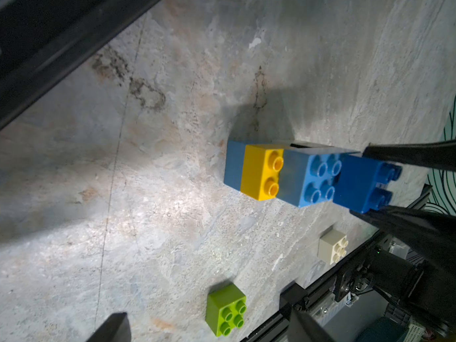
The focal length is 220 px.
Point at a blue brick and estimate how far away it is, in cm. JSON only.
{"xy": [367, 174], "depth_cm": 14.4}
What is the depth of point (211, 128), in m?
0.153
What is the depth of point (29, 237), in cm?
11.4
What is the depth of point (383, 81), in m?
0.261
